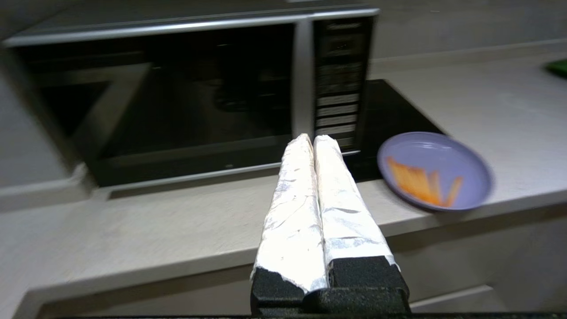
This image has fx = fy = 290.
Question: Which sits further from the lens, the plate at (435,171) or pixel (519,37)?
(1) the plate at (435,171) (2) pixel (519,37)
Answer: (2) pixel (519,37)

